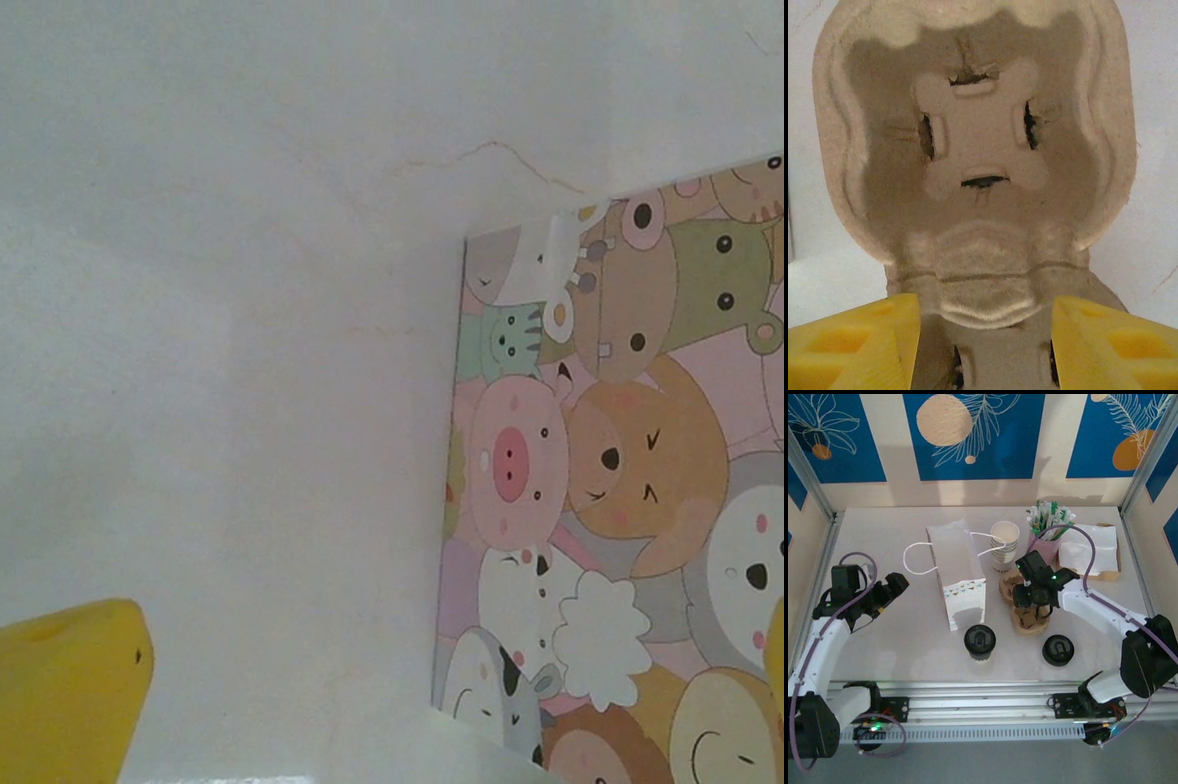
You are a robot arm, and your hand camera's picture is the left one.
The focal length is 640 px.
TCP lateral offset to the cartoon-animal paper gift bag at x=709, y=443 (mm):
76 right
forward distance from the gripper tips along the approach axis to the cartoon-animal paper gift bag at x=709, y=443 (mm):
96
